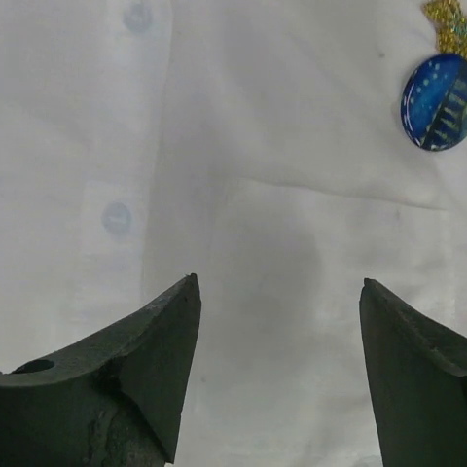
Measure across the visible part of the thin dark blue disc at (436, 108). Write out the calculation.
True span ≈ 4.2 cm
Opposite edges: (416, 144), (466, 60)
Span in the image = √((466 − 416)² + (144 − 60)²) = 98 px
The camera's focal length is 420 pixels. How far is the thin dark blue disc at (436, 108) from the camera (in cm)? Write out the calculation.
Distance from the camera = focal length × true span ÷ span in the image = 420 × 4.2 ÷ 98 = 18.0 cm
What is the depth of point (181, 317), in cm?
11.6
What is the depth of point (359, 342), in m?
0.186
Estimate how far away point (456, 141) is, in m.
0.192
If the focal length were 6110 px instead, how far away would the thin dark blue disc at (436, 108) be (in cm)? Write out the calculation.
Distance from the camera = focal length × true span ÷ span in the image = 6110 × 4.2 ÷ 98 = 261.9 cm
